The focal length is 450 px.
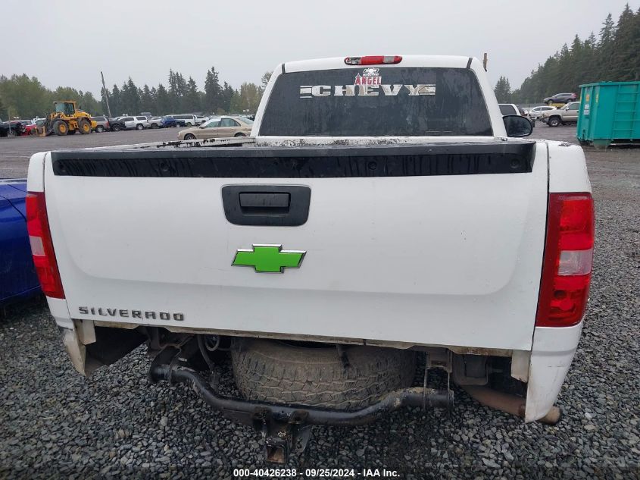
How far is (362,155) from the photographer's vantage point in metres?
1.76

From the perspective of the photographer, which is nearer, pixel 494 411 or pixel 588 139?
pixel 494 411

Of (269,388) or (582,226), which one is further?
(269,388)

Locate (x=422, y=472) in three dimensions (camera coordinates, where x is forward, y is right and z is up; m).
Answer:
(2.39, 0.54, -1.23)

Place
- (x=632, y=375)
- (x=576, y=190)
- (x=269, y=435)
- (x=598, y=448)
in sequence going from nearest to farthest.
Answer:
(x=576, y=190) → (x=269, y=435) → (x=598, y=448) → (x=632, y=375)

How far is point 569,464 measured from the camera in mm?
2422

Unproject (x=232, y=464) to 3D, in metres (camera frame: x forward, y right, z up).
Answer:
(2.48, -0.48, -1.24)

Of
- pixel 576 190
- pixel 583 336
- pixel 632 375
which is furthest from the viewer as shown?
pixel 583 336

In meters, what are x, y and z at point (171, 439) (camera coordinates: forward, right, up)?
(2.69, -0.89, -1.19)

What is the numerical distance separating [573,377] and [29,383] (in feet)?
12.9

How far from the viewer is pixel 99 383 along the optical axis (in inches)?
129

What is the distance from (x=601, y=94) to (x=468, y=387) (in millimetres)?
19258

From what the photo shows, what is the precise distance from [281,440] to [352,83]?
109 inches

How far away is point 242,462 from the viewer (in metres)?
2.50

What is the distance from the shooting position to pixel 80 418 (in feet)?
9.46

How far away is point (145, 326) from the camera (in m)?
2.38

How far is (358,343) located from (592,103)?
20028mm

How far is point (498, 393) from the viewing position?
2174 mm

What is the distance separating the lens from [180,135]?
2420cm

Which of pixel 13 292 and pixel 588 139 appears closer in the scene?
pixel 13 292

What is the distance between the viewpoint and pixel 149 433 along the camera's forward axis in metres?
2.74

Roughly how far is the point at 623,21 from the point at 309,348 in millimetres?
80502

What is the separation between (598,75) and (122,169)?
86532mm
